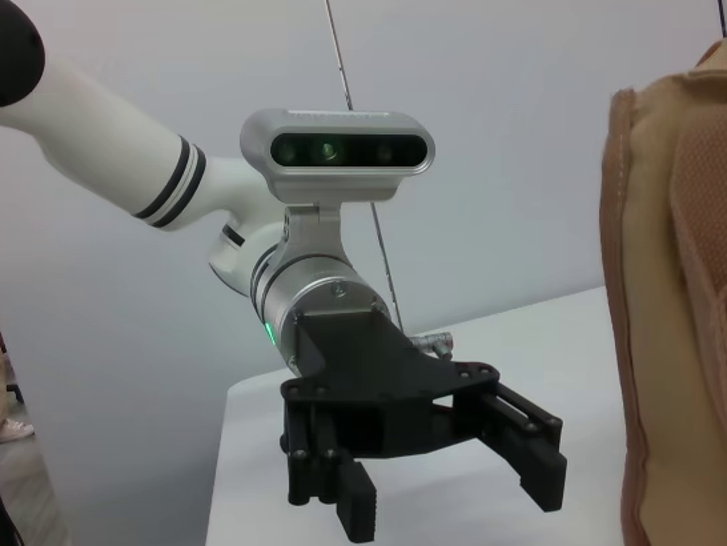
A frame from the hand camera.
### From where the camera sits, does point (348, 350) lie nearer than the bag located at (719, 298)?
No.

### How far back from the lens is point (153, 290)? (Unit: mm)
Approximately 827 mm.

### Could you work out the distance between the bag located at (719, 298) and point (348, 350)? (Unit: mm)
approx 155 mm

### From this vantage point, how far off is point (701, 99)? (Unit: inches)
10.6 in.

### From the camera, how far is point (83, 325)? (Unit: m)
It's about 0.826 m away.

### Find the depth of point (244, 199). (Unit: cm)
I'd say 51.6 cm.

